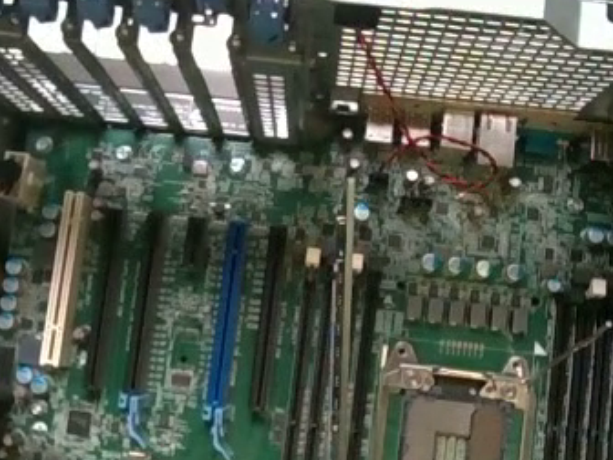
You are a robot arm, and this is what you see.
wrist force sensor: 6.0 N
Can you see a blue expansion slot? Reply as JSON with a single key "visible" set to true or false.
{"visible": true}
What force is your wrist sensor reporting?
6.0 N
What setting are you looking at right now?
The inside of a computer case
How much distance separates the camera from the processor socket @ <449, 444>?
34.5 centimetres
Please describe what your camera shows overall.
The view shows a green motherboard mounted in a computer case, with a row of long expansion slots on the left and a processor socket in a metal frame at the bottom right. Metal slot covers and a perforated panel run along the top. A thin red and dark wire hangs down from the panel and loops over the board.
